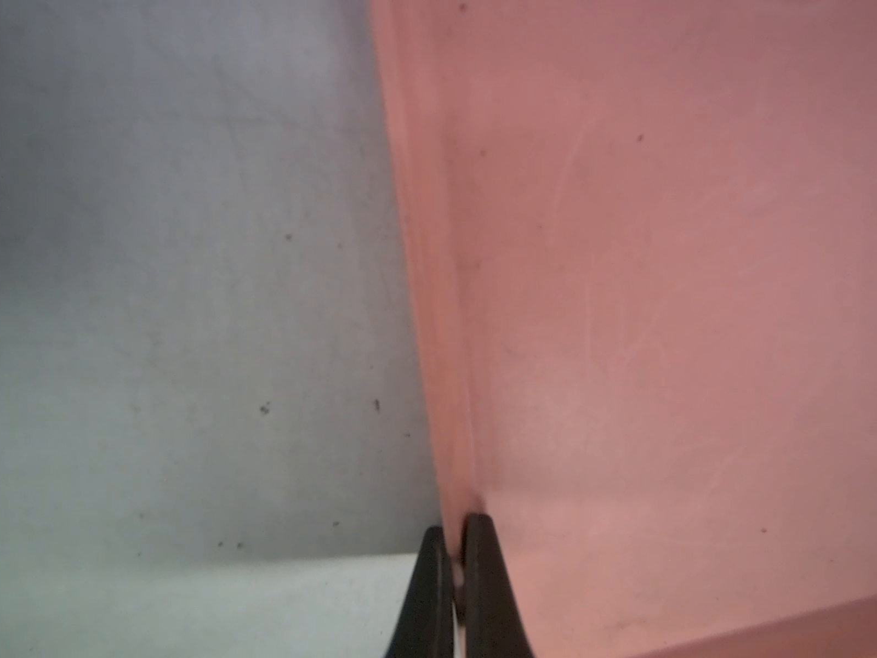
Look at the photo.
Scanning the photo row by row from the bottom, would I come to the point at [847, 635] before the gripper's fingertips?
Yes.
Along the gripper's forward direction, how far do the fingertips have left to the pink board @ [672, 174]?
I'd say 1.6 centimeters.
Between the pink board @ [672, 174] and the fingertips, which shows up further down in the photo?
The fingertips are further down in the photo.
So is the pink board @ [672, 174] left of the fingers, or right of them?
Right for the pink board @ [672, 174].
